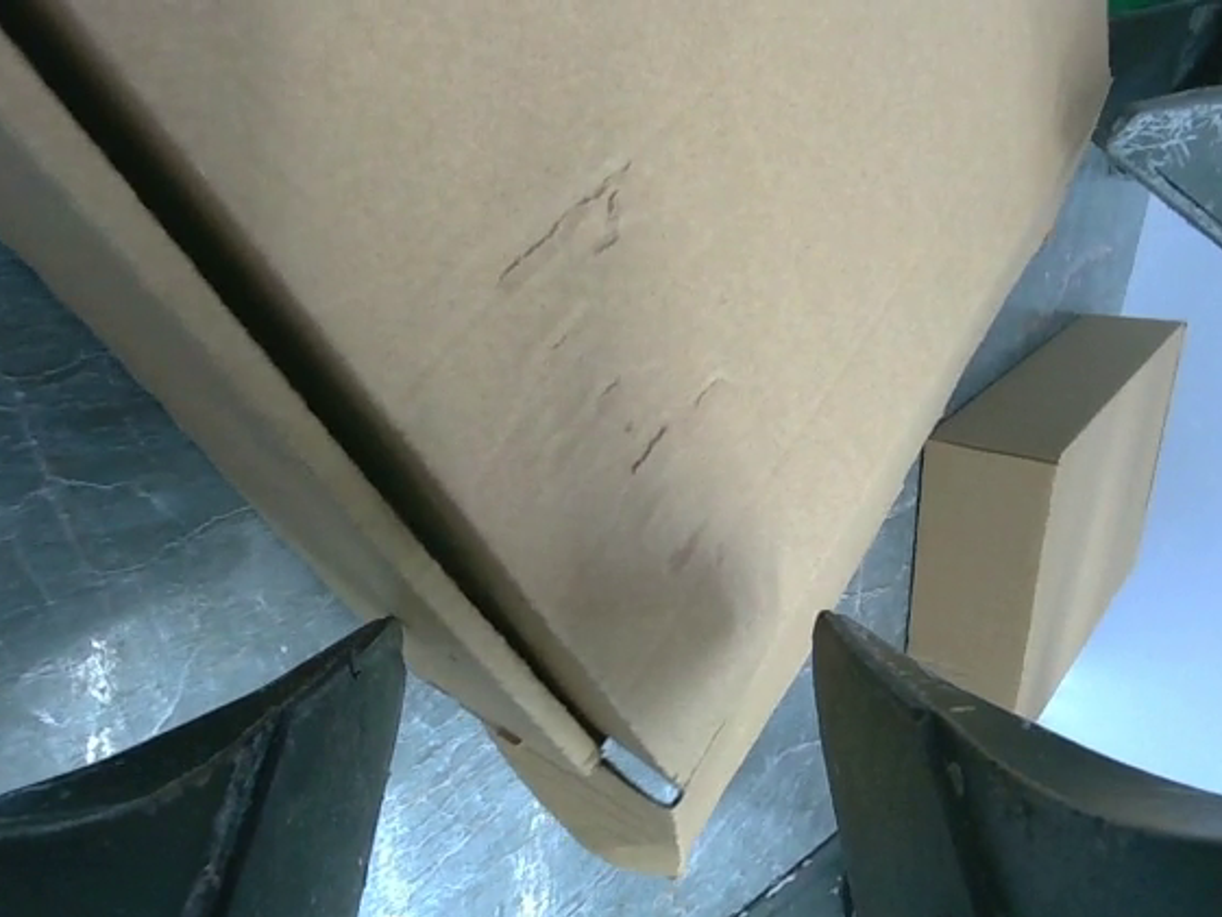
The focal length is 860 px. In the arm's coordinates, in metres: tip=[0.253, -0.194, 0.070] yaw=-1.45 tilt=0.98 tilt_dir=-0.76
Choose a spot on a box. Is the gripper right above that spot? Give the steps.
Box: pixel (1042, 469)
Spot straight below the gripper: (603, 636)
Offset right in the image ≈ 0.297 m
Offset up in the image ≈ -0.030 m (measured in the arm's xy plane; from this camera angle, the point appears above the landing spot)
Image right, in the arm's axes = (cos(yaw), sin(yaw)) = (cos(-1.45), sin(-1.45)) = (0.121, -0.993)
Image up, in the arm's axes = (-sin(yaw), cos(yaw)) = (0.993, 0.121)
Move = offset right × image right + offset up × image up = 0.297 × (0.121, -0.993) + (-0.030) × (0.993, 0.121) = (0.006, -0.299) m
Target = tip + move = (0.253, -0.194) + (0.006, -0.299) = (0.259, -0.493) m
Distance to move = √(0.006² + (-0.299)²) = 0.299 m
Lined up (within 0.02 m)? 0.299 ≥ 0.02, so no
